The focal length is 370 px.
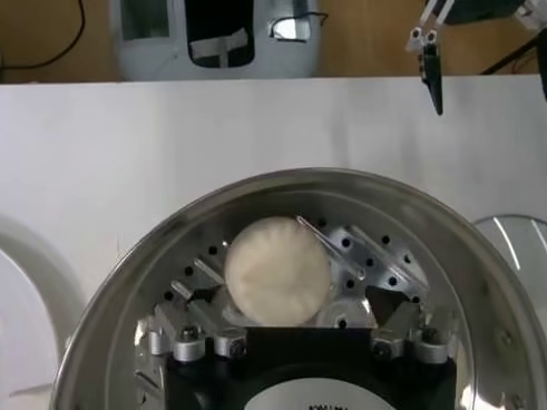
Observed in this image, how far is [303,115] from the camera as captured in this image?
447 millimetres

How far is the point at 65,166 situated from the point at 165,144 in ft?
0.361

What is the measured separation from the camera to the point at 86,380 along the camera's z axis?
0.708 feet

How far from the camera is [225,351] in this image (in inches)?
5.65

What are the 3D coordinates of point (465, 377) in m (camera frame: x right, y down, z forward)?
(0.155, 0.139, 0.289)

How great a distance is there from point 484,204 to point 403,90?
0.183 m

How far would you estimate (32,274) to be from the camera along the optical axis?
15.40 inches

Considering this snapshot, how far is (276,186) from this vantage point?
0.230 meters

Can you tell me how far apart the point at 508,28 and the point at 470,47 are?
183 mm

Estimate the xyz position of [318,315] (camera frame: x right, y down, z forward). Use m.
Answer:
(0.034, 0.085, 0.278)

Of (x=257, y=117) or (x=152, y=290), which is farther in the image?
(x=257, y=117)

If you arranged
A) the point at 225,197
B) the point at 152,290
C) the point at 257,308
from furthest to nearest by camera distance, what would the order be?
the point at 152,290, the point at 257,308, the point at 225,197

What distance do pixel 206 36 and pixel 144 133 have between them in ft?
2.045

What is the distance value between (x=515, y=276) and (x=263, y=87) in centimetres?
33.3

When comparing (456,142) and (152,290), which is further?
(456,142)

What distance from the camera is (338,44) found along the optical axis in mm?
1271

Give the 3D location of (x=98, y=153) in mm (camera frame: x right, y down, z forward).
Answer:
(-195, -58, 409)

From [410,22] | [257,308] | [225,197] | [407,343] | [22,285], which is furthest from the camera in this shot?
[410,22]

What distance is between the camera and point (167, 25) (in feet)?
3.058

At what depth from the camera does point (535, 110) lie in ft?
1.625

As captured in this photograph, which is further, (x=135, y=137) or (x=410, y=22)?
(x=410, y=22)

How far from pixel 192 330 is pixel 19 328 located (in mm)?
324

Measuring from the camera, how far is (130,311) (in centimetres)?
25.7
